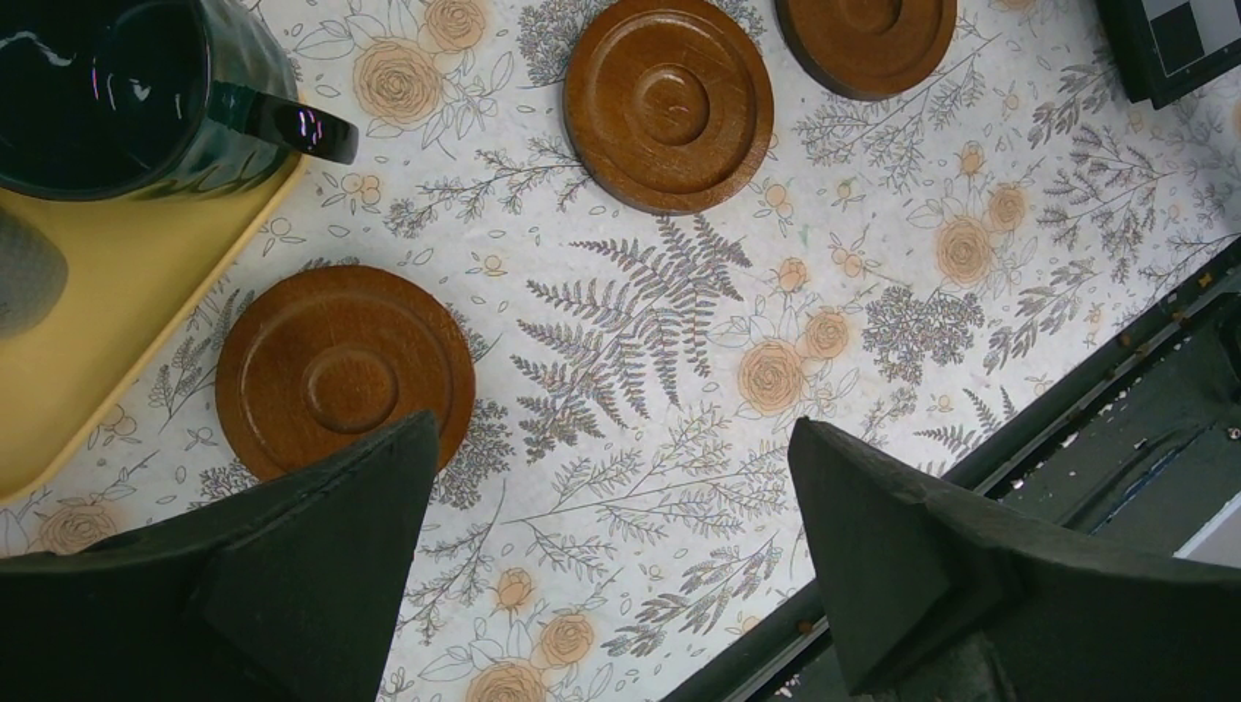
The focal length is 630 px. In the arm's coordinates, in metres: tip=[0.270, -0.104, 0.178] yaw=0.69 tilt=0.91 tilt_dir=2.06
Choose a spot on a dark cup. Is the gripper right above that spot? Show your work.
Dark cup: at (152, 110)
Going straight down, the gripper lands at: (533, 397)
Gap right in the picture ≈ -0.156 m
Gap up in the picture ≈ 0.117 m
Picture right, in the arm's axes = (cos(yaw), sin(yaw)) = (cos(0.69), sin(0.69)) = (0.771, 0.637)
Picture up, in the arm's axes = (-sin(yaw), cos(yaw)) = (-0.637, 0.771)
Move = gap right × picture right + gap up × picture up = -0.156 × (0.771, 0.637) + 0.117 × (-0.637, 0.771) = (-0.195, -0.009) m
Goal = tip + move = (0.270, -0.104) + (-0.195, -0.009) = (0.075, -0.113) m
Length of the move = √((-0.195)² + (-0.009)²) = 0.195 m
Lined up (within 0.02 m)? 0.195 ≥ 0.02, so no
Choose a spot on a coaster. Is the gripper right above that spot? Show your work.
Coaster: at (669, 108)
Going straight down, the gripper lands at: (533, 397)
Gap right in the picture ≈ 0.067 m
Gap up in the picture ≈ 0.147 m
Picture right, in the arm's axes = (cos(yaw), sin(yaw)) = (cos(0.69), sin(0.69)) = (0.771, 0.637)
Picture up, in the arm's axes = (-sin(yaw), cos(yaw)) = (-0.637, 0.771)
Move = gap right × picture right + gap up × picture up = 0.067 × (0.771, 0.637) + 0.147 × (-0.637, 0.771) = (-0.042, 0.156) m
Goal = tip + move = (0.270, -0.104) + (-0.042, 0.156) = (0.228, 0.052) m
Length of the move = √((-0.042)² + 0.156²) = 0.162 m
Lined up (within 0.02 m)? 0.162 ≥ 0.02, so no
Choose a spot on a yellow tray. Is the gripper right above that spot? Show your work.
Yellow tray: at (148, 252)
Going straight down, the gripper lands at: (533, 397)
Gap right in the picture ≈ -0.164 m
Gap up in the picture ≈ 0.063 m
Picture right, in the arm's axes = (cos(yaw), sin(yaw)) = (cos(0.69), sin(0.69)) = (0.771, 0.637)
Picture up, in the arm's axes = (-sin(yaw), cos(yaw)) = (-0.637, 0.771)
Move = gap right × picture right + gap up × picture up = -0.164 × (0.771, 0.637) + 0.063 × (-0.637, 0.771) = (-0.167, -0.056) m
Goal = tip + move = (0.270, -0.104) + (-0.167, -0.056) = (0.103, -0.160) m
Length of the move = √((-0.167)² + (-0.056)²) = 0.176 m
Lined up (within 0.02 m)? 0.176 ≥ 0.02, so no
